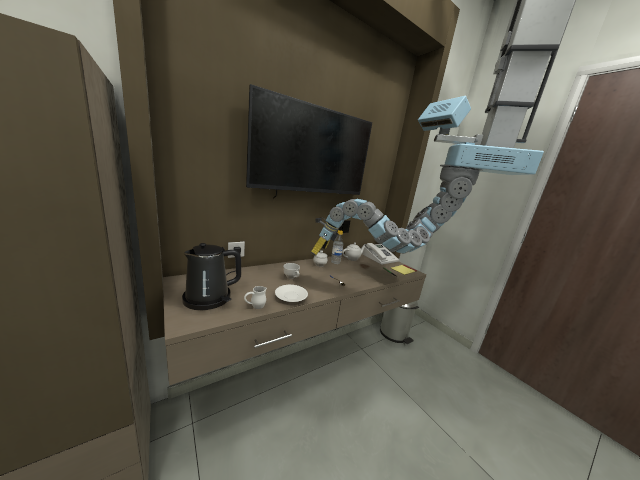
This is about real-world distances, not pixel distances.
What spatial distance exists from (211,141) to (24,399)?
981 mm

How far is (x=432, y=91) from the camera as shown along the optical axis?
1424mm

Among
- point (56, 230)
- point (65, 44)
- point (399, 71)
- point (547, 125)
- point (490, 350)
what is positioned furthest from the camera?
point (490, 350)

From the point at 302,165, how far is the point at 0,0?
1025 millimetres

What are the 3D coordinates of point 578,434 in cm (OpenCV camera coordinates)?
(157.1, 118.2, 140.5)

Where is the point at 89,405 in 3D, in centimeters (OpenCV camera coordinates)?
(-66.9, 48.0, 67.1)

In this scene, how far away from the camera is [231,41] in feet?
3.110

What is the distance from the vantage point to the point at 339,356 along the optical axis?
175.8cm

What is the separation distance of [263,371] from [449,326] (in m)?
1.713

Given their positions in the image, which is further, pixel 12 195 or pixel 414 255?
pixel 414 255

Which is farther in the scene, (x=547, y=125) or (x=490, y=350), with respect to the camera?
(x=490, y=350)

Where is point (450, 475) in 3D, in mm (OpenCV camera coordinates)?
(634, 1144, 1124)

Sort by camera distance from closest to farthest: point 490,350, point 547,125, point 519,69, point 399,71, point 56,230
point 56,230 → point 519,69 → point 399,71 → point 547,125 → point 490,350

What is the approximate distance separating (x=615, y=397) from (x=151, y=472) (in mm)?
2514

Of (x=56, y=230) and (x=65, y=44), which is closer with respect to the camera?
(x=65, y=44)

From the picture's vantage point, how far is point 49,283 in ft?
1.783

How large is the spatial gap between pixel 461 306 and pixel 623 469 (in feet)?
3.636

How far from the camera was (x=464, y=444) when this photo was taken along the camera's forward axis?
126.8 centimetres

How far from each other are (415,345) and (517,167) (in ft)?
5.216

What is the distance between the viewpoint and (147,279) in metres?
0.890

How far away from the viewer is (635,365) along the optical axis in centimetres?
130.9

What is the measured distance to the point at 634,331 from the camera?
1.305 metres

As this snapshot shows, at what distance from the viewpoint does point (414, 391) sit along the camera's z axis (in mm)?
1548
